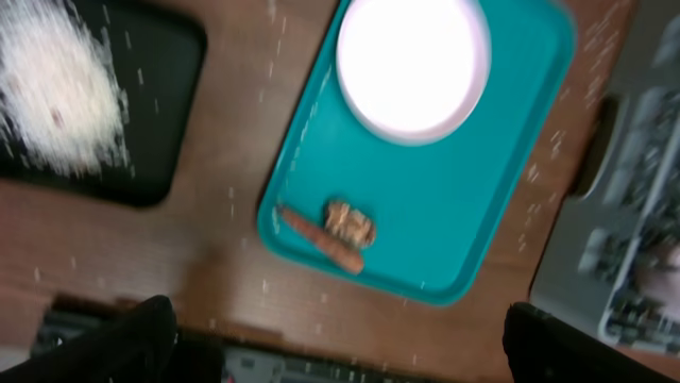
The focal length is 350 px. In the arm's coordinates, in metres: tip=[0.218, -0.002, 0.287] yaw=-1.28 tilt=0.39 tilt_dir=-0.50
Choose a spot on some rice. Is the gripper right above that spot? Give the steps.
Rice: pixel (62, 96)
Where the gripper would land: (263, 172)
Gap right in the image: about -0.181 m
Gap up in the image: about 0.075 m
Image right, in the arm's axes = (cos(yaw), sin(yaw)) = (cos(-1.28), sin(-1.28)) = (0.287, -0.958)
Image up, in the arm's axes = (-sin(yaw), cos(yaw)) = (0.958, 0.287)
Move = gap right * image right + gap up * image up = -0.181 * (0.287, -0.958) + 0.075 * (0.958, 0.287) = (0.020, 0.195) m
New position = tip + move = (0.218, -0.002) + (0.020, 0.195) = (0.238, 0.193) m
Distance to move = sqrt(0.020^2 + 0.195^2) = 0.196 m
Lined up (within 0.02 m)? 0.196 >= 0.02, so no
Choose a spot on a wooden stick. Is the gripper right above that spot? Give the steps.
Wooden stick: pixel (347, 259)
Where the gripper would land: (263, 172)
Gap right in the image: about 0.090 m
Gap up in the image: about -0.099 m
Image right, in the arm's axes = (cos(yaw), sin(yaw)) = (cos(-1.28), sin(-1.28)) = (0.287, -0.958)
Image up, in the arm's axes = (-sin(yaw), cos(yaw)) = (0.958, 0.287)
Move = gap right * image right + gap up * image up = 0.090 * (0.287, -0.958) + (-0.099) * (0.958, 0.287) = (-0.069, -0.115) m
New position = tip + move = (0.218, -0.002) + (-0.069, -0.115) = (0.149, -0.117) m
Distance to move = sqrt((-0.069)^2 + (-0.115)^2) = 0.134 m
Lined up (within 0.02 m)? 0.134 >= 0.02, so no
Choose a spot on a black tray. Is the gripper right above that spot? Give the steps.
Black tray: pixel (168, 40)
Where the gripper would land: (263, 172)
Gap right in the image: about -0.087 m
Gap up in the image: about 0.130 m
Image right, in the arm's axes = (cos(yaw), sin(yaw)) = (cos(-1.28), sin(-1.28)) = (0.287, -0.958)
Image up, in the arm's axes = (-sin(yaw), cos(yaw)) = (0.958, 0.287)
Move = gap right * image right + gap up * image up = -0.087 * (0.287, -0.958) + 0.130 * (0.958, 0.287) = (0.100, 0.121) m
New position = tip + move = (0.218, -0.002) + (0.100, 0.121) = (0.318, 0.119) m
Distance to move = sqrt(0.100^2 + 0.121^2) = 0.157 m
Lined up (within 0.02 m)? 0.157 >= 0.02, so no
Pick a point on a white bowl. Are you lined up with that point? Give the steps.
White bowl: pixel (414, 43)
Where the gripper would land: (263, 172)
Gap right in the image: about 0.173 m
Gap up in the image: about 0.146 m
Image right, in the arm's axes = (cos(yaw), sin(yaw)) = (cos(-1.28), sin(-1.28)) = (0.287, -0.958)
Image up, in the arm's axes = (-sin(yaw), cos(yaw)) = (0.958, 0.287)
Move = gap right * image right + gap up * image up = 0.173 * (0.287, -0.958) + 0.146 * (0.958, 0.287) = (0.190, -0.124) m
New position = tip + move = (0.218, -0.002) + (0.190, -0.124) = (0.408, -0.126) m
Distance to move = sqrt(0.190^2 + (-0.124)^2) = 0.227 m
Lined up (within 0.02 m)? 0.227 >= 0.02, so no
